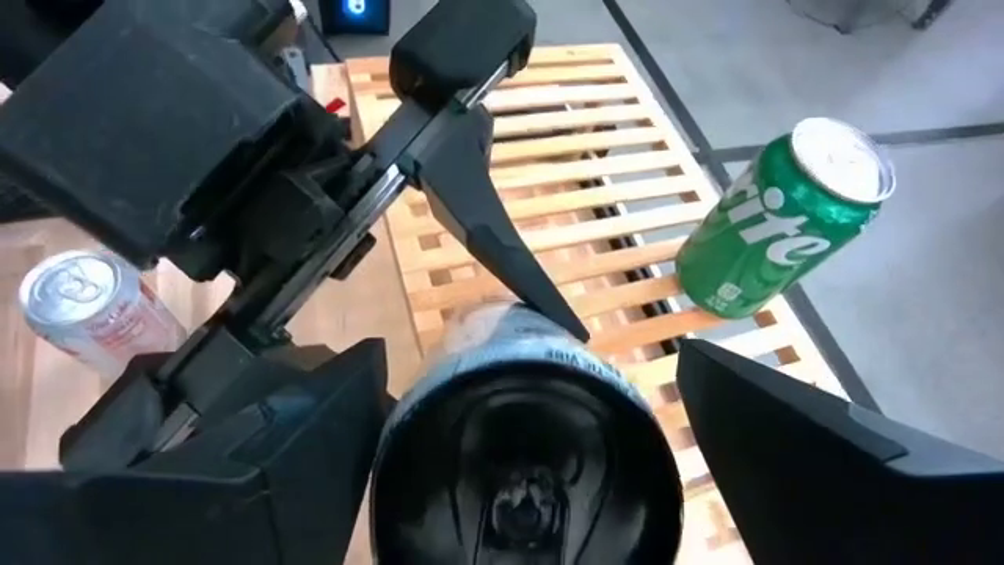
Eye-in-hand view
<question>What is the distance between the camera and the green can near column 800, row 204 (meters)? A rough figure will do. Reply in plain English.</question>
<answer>The camera sees the green can near column 800, row 204 at a depth of 0.25m.</answer>
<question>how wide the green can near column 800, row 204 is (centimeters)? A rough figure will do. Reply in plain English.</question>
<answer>The real-world width of the green can near column 800, row 204 is close to 6cm.</answer>
